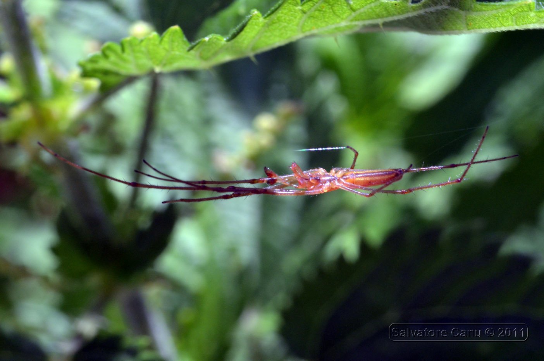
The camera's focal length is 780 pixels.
Actual length of the spider at (299,178), please. 4.2 centimeters
So how far away from us is the spider at (299,178) in this picture? 6.9 centimeters
Distance of the plant stem at (145,132) from the lens? 7.3 centimeters
